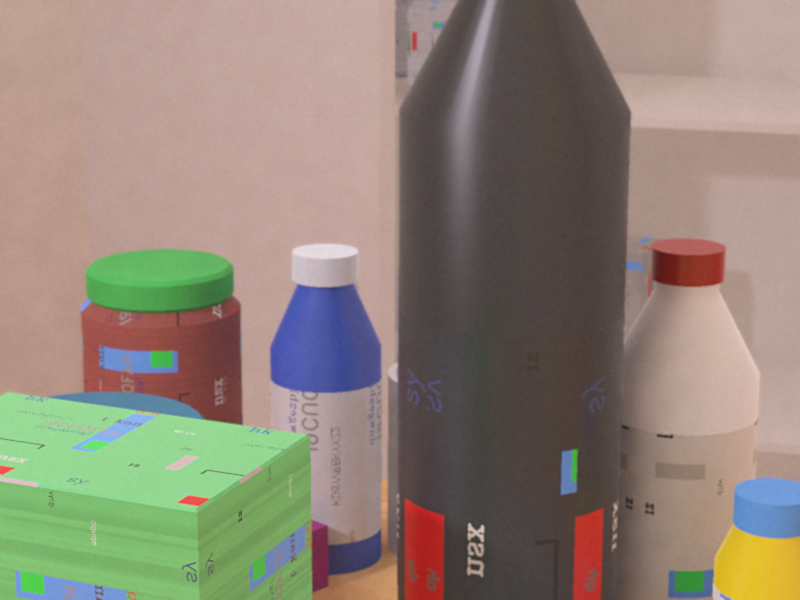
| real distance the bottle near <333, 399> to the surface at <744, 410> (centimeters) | 19.4 |
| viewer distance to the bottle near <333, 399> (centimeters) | 87.9 |
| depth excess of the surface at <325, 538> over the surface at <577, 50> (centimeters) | 16.6 |
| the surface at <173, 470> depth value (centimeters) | 51.3 |
